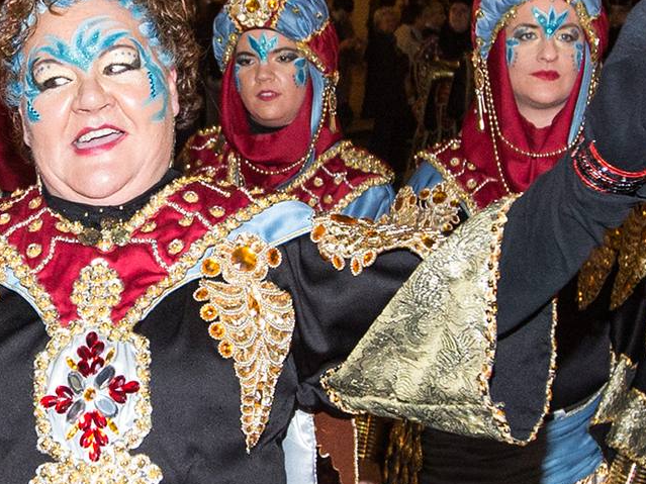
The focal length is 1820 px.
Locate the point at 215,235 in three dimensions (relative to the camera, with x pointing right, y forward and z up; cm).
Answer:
(-17, 284, 1)

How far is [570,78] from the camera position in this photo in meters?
4.77

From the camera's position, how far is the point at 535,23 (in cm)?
477

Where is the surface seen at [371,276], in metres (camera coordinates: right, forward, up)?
(0.07, 2.79, -0.05)

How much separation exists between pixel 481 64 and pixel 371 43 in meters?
14.9

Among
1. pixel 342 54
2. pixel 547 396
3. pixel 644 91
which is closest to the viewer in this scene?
pixel 644 91

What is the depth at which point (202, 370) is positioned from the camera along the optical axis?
2.79m

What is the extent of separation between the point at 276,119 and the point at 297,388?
7.32ft

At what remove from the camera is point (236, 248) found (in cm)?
283

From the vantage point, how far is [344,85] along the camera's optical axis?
2624cm

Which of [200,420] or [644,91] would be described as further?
[200,420]

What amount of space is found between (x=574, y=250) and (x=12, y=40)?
102cm

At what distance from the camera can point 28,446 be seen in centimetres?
277

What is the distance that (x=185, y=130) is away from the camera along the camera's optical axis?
3.32m

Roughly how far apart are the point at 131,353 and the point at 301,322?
274 millimetres

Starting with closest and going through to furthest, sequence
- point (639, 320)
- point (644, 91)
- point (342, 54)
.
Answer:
point (644, 91) → point (639, 320) → point (342, 54)

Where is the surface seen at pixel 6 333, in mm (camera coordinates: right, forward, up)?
(-491, 2799, -143)

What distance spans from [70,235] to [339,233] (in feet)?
1.38

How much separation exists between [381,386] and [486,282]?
0.89 feet

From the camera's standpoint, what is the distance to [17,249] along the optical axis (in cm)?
285

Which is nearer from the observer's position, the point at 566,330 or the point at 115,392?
the point at 115,392

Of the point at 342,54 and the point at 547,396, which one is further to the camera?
the point at 342,54

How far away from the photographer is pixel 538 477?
473cm
